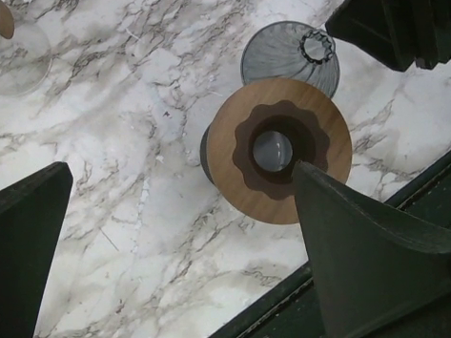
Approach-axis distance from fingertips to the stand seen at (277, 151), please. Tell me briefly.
About 8.3 centimetres along the axis.
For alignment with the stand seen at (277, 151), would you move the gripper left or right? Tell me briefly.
Right for the stand seen at (277, 151).
